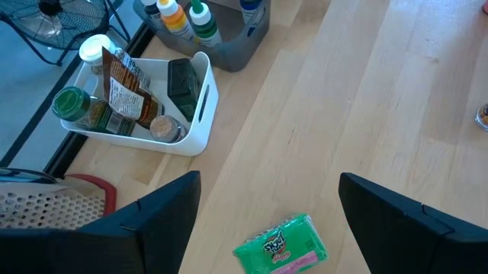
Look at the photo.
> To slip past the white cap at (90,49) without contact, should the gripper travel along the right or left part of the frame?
Right
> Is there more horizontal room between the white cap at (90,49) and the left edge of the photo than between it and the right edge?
No
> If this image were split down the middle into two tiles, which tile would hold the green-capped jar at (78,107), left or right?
Left
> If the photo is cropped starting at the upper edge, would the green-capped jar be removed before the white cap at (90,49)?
No
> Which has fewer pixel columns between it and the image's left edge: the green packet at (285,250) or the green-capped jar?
The green-capped jar
